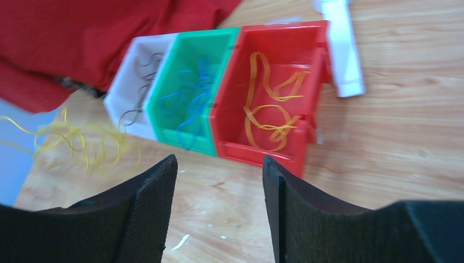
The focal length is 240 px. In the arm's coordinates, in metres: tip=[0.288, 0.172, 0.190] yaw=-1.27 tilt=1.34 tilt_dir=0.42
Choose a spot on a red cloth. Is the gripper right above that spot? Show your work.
Red cloth: pixel (67, 38)
Going straight down, the gripper lands at: (290, 200)
Error right in the image ≈ -0.334 m
Error up in the image ≈ 0.285 m
Image right, in the arm's axes = (cos(yaw), sin(yaw)) = (cos(-1.27), sin(-1.27)) = (0.296, -0.955)
Image up, in the arm's axes = (-sin(yaw), cos(yaw)) = (0.955, 0.296)
Move = error right · image right + error up · image up = -0.334 · (0.296, -0.955) + 0.285 · (0.955, 0.296) = (0.173, 0.403) m
Target = tip + move = (0.288, 0.172) + (0.173, 0.403) = (0.461, 0.575) m
Distance to move = √(0.173² + 0.403²) = 0.439 m
Lined up (within 0.02 m)? 0.439 ≥ 0.02, so no
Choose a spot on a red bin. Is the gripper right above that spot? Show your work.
Red bin: pixel (290, 44)
Going straight down, the gripper lands at: (290, 200)
Error right in the image ≈ 0.036 m
Error up in the image ≈ 0.193 m
Image right, in the arm's axes = (cos(yaw), sin(yaw)) = (cos(-1.27), sin(-1.27)) = (0.296, -0.955)
Image up, in the arm's axes = (-sin(yaw), cos(yaw)) = (0.955, 0.296)
Move = error right · image right + error up · image up = 0.036 · (0.296, -0.955) + 0.193 · (0.955, 0.296) = (0.195, 0.023) m
Target = tip + move = (0.288, 0.172) + (0.195, 0.023) = (0.483, 0.195) m
Distance to move = √(0.195² + 0.023²) = 0.196 m
Lined up (within 0.02 m)? 0.196 ≥ 0.02, so no
